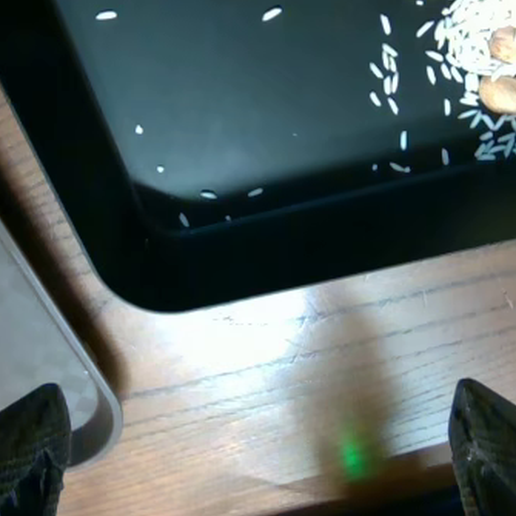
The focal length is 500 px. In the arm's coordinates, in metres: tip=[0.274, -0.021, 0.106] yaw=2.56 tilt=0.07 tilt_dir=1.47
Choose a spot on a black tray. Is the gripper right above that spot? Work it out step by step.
Black tray: at (242, 90)
Spot straight below the gripper: (241, 189)
Error right in the picture ≈ 0.001 m
Error up in the picture ≈ 0.039 m
Picture right, in the arm's axes = (cos(yaw), sin(yaw)) = (cos(2.56), sin(2.56)) = (-0.836, 0.549)
Picture up, in the arm's axes = (-sin(yaw), cos(yaw)) = (-0.549, -0.836)
Move = error right × picture right + error up × picture up = 0.001 × (-0.836, 0.549) + 0.039 × (-0.549, -0.836) = (-0.022, -0.032) m
Target = tip + move = (0.274, -0.021) + (-0.022, -0.032) = (0.252, -0.053) m
Distance to move = √((-0.022)² + (-0.032)²) = 0.039 m
Lined up (within 0.02 m)? 0.039 ≥ 0.02, so no
